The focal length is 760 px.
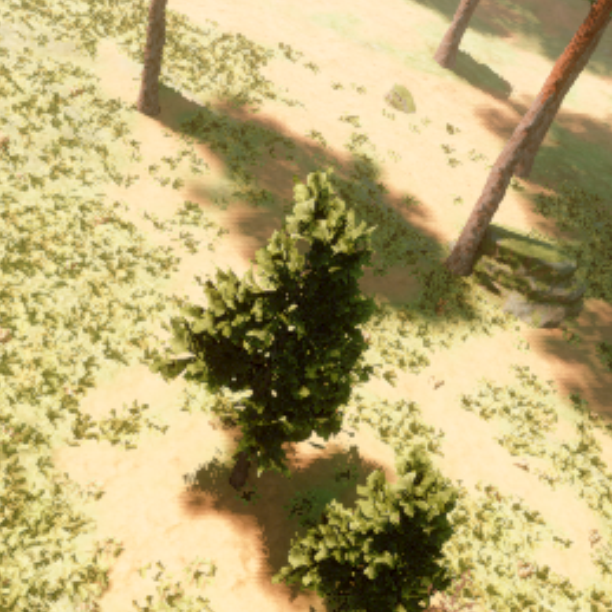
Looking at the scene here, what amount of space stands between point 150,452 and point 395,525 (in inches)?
342

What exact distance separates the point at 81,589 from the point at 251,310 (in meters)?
7.08

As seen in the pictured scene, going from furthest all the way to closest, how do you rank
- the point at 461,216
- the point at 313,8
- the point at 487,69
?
the point at 487,69 → the point at 313,8 → the point at 461,216

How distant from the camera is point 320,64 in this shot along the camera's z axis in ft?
126

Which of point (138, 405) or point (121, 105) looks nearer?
point (138, 405)

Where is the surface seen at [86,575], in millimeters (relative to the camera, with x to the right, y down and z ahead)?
(-4746, 5832, 16353)

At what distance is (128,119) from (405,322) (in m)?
13.2

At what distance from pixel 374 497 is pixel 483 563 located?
6.85 meters

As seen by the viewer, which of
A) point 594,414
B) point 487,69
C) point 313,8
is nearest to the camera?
point 594,414

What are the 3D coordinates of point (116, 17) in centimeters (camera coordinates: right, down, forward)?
(-823, -1257, 3317)

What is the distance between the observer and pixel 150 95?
29367mm

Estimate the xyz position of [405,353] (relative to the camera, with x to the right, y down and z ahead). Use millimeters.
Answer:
(3392, 1615, 25711)

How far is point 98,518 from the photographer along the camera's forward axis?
58.6ft

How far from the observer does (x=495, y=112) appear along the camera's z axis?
136ft

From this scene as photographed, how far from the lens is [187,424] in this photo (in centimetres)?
2089

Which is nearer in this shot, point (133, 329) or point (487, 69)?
point (133, 329)

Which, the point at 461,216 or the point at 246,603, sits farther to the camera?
the point at 461,216

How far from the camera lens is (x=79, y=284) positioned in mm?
22766

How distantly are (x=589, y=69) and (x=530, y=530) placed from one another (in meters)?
38.4

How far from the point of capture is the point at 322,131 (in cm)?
3406

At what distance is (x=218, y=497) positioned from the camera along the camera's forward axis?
1901cm

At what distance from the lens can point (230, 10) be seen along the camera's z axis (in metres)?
38.9

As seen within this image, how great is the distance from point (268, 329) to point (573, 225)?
80.5ft
